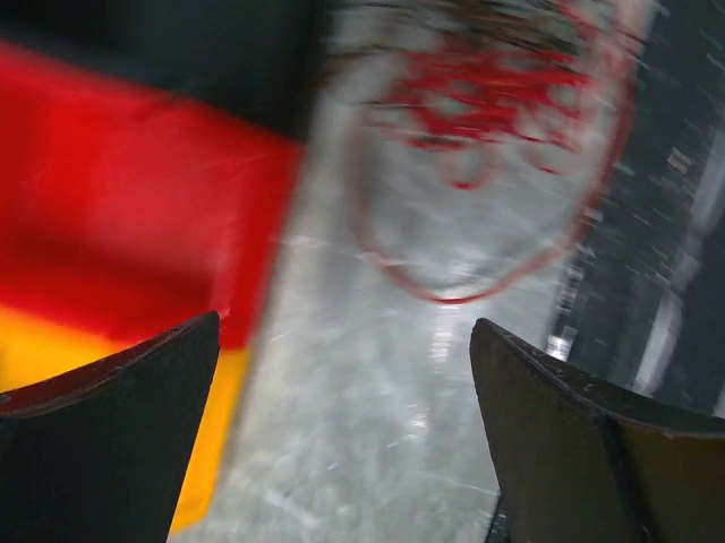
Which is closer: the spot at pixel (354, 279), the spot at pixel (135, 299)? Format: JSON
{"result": "spot at pixel (135, 299)"}
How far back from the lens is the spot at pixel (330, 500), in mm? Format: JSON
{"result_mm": 311}
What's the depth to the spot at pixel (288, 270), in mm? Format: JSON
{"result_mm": 284}
